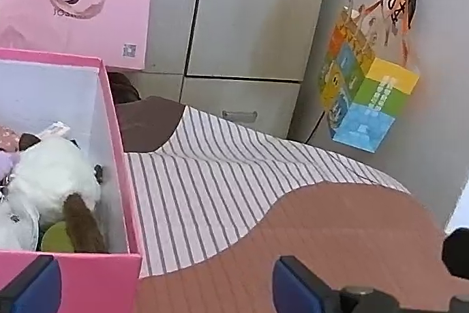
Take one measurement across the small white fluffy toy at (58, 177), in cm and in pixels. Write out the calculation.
Real span ≈ 6.8 cm
Edges: (8, 193), (93, 167)
Span in the image = √((93 - 8)² + (193 - 167)²) = 89 px
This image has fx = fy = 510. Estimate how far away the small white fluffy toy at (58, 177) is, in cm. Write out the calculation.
Distance = focal length × real span / span in the image = 510 × 6.8 / 89 = 39.0 cm
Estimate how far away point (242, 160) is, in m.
0.601
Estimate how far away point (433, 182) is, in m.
0.845
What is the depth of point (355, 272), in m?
0.427
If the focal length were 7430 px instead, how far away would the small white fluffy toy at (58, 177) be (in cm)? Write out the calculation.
Distance = focal length × real span / span in the image = 7430 × 6.8 / 89 = 567.7 cm
